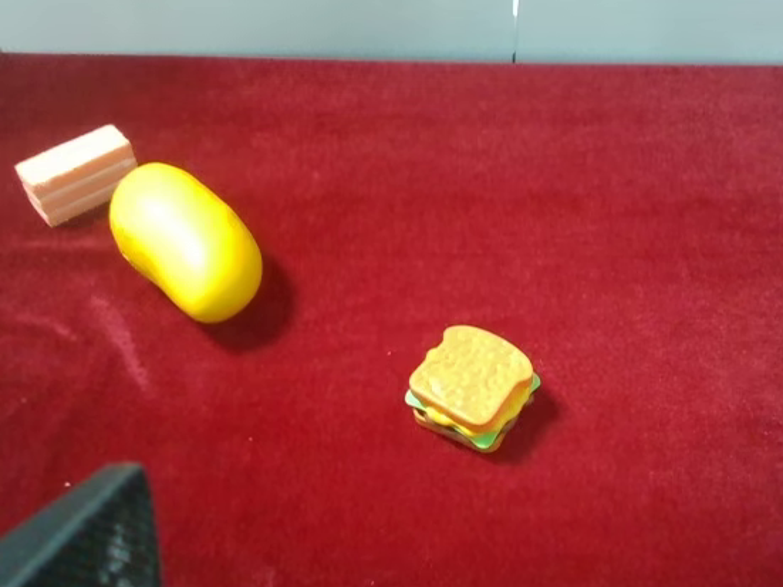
- How wide does the hand have to open to take the toy sandwich at (473, 384)?
- About 0.057 m
- Depth-wise, which is further back, the pink wafer block at (74, 174) or the toy sandwich at (473, 384)?
- The pink wafer block
- Straight-line distance, the toy sandwich at (473, 384) to the red table at (684, 239)?
- About 0.185 m
